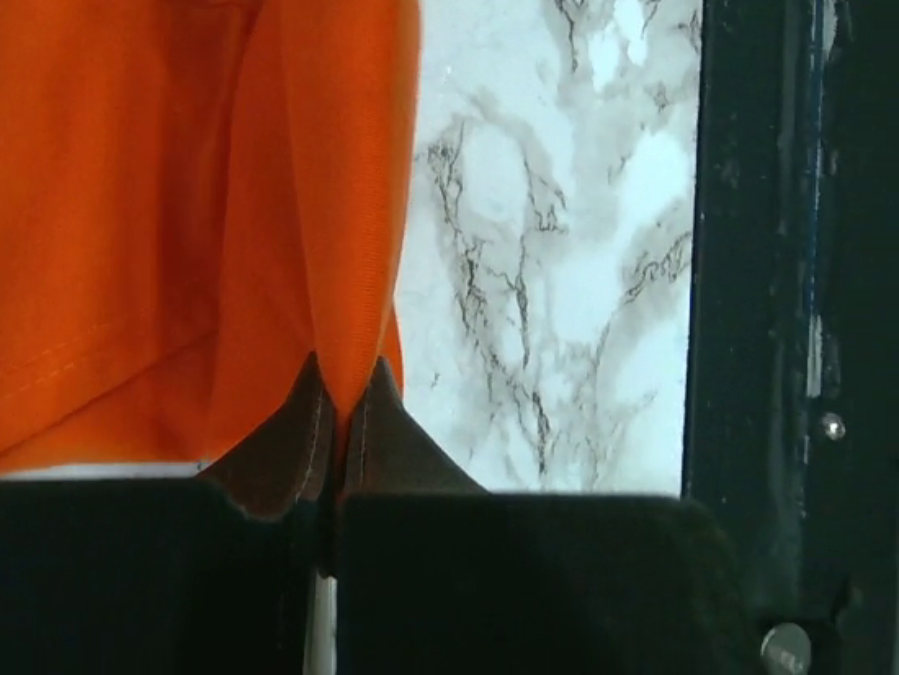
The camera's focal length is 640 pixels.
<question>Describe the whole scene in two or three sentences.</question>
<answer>A dark gripper is pinching a fold of bright orange fabric between its two fingertips. The fabric lies over a white surface with grey marble-like veining. Along the right side runs a black strip with scuff marks and round metal fasteners.</answer>
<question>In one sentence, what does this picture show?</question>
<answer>It shows a close view of a dark two-fingered gripper holding an orange cloth over a white marble-patterned surface with a black edge beside it.</answer>
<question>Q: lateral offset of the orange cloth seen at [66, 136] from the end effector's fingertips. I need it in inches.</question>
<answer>Left: 3.2 inches</answer>
